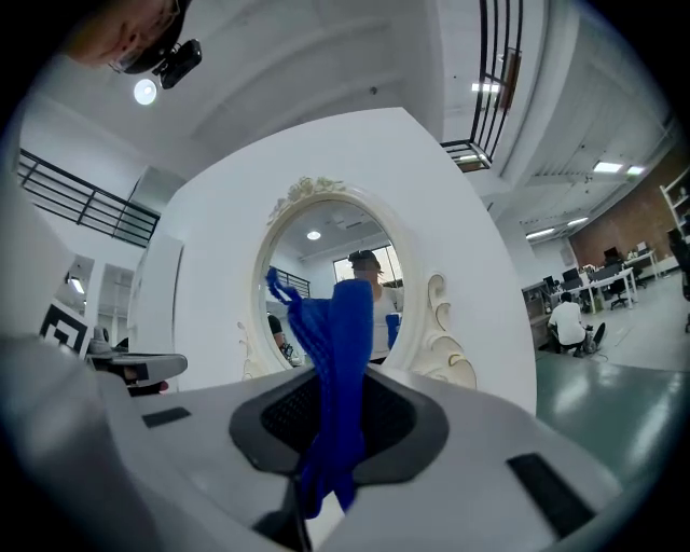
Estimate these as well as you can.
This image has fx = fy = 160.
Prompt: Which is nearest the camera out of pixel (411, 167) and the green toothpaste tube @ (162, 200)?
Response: green toothpaste tube not found

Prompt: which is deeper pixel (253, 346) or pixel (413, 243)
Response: pixel (253, 346)

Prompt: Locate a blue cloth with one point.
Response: (335, 377)

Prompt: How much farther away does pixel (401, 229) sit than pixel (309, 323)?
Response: 0.268 m

